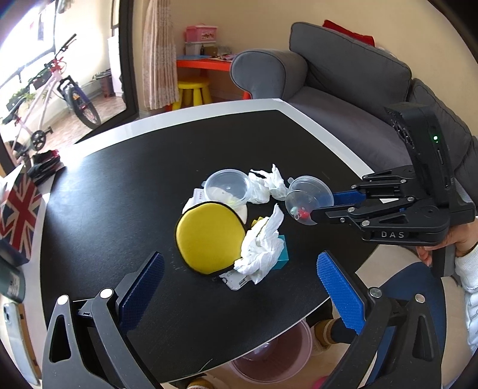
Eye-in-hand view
The depth at the white tissue located at <261, 249> is sixteen centimetres.
The overall length of the white tissue located at <261, 249> works out to seven centimetres.
The span of the white tissue located at <261, 249> from edge to edge is four centimetres.
